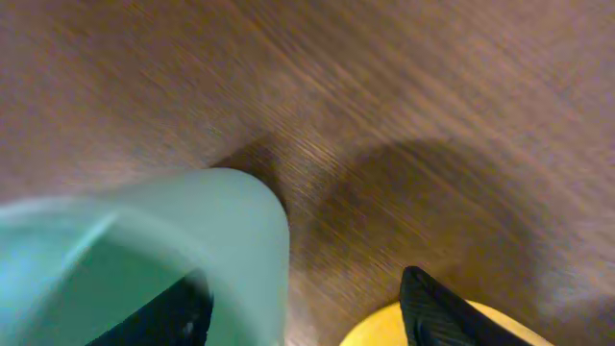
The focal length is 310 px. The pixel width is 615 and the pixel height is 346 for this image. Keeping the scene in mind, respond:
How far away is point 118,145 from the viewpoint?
0.142 m

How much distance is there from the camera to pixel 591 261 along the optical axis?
127 millimetres

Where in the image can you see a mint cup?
(192, 221)

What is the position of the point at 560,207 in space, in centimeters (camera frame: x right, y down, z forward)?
(10.2, 1.3, 12.5)

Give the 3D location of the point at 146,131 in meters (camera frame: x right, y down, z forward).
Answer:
(-0.073, -0.019, 0.140)

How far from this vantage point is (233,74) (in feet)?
0.431

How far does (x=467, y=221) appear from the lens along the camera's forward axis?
13.0 cm

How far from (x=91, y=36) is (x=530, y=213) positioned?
202 mm

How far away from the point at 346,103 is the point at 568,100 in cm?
8.5

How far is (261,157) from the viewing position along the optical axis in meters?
0.136

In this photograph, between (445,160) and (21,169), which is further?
(21,169)

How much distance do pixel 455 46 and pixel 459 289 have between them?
0.332 feet

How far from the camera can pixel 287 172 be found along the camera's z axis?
135 millimetres

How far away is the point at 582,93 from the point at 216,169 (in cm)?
14.9

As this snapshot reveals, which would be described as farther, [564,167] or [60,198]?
[60,198]

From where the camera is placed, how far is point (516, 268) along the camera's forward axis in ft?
0.428

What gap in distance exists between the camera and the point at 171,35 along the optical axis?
132 mm

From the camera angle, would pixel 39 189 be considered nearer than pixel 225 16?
No
